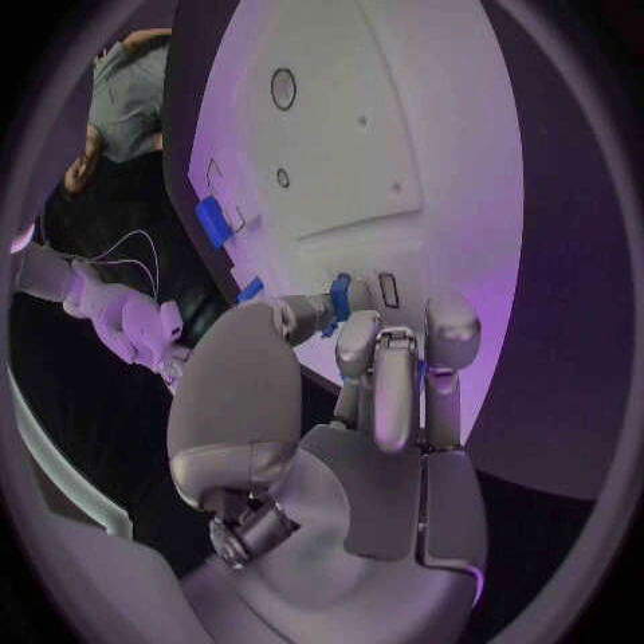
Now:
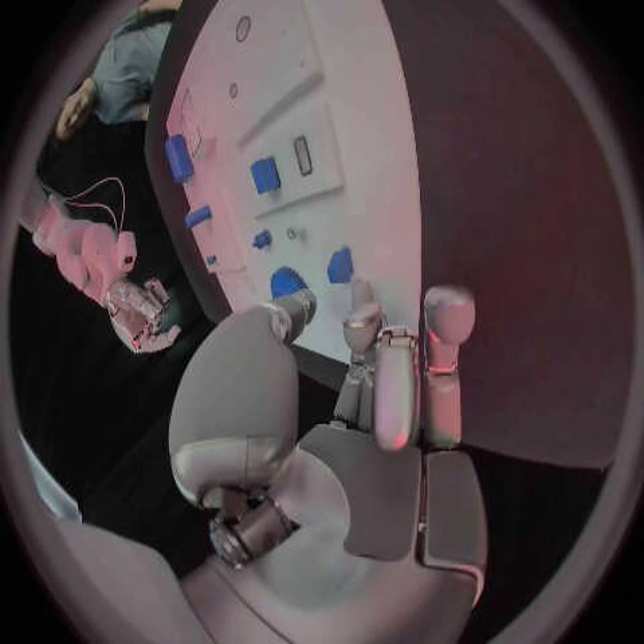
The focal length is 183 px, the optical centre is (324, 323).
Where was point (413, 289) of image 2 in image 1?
[477, 399]
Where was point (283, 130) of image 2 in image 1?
[363, 252]
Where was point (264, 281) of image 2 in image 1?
[327, 348]
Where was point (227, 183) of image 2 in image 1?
[281, 264]
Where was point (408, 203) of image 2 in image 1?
[488, 352]
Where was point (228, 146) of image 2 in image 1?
[280, 231]
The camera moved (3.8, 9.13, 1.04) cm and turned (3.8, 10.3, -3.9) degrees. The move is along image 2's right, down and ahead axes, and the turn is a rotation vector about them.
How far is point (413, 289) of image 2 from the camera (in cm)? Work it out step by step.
Same point in image 1: (477, 399)
Lens distortion: too large to triangulate
Estimated depth: about 12.9 cm
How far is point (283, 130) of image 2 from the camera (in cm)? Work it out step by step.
Same point in image 1: (363, 252)
Lens distortion: too large to triangulate
Estimated depth: about 11.0 cm
